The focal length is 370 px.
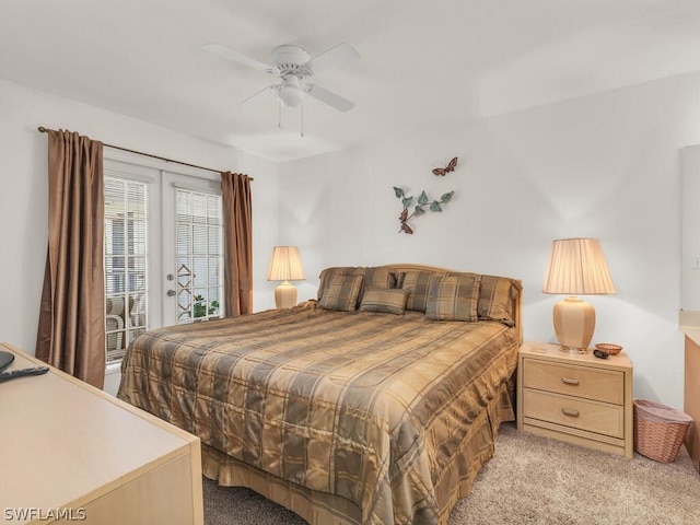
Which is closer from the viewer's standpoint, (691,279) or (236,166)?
(691,279)

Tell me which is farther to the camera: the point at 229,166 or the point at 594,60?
the point at 229,166

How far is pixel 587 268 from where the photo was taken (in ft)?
7.84

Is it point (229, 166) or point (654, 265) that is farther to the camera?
point (229, 166)

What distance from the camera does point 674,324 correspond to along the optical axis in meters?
2.48

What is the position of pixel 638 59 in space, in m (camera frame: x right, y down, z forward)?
(1.79, -1.26, 2.29)

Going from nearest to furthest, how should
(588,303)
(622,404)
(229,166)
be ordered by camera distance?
(622,404) → (588,303) → (229,166)

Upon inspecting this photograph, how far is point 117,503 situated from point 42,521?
13cm

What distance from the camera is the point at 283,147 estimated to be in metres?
4.03

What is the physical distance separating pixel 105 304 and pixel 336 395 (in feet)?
8.42

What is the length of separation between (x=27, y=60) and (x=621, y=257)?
13.6 feet

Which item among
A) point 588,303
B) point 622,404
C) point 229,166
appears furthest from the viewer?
point 229,166

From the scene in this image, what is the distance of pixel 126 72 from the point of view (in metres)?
2.45

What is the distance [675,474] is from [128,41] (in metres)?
3.86

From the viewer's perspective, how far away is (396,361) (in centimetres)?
165

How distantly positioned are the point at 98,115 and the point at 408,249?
114 inches

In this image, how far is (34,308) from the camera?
2682mm

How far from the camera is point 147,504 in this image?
76 cm

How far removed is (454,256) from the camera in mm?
3357

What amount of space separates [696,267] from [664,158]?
29.9 inches

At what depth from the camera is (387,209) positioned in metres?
3.76

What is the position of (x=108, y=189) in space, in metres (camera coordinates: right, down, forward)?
(-2.03, -0.61, 3.11)

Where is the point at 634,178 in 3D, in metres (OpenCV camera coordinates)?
(2.00, -0.59, 2.60)
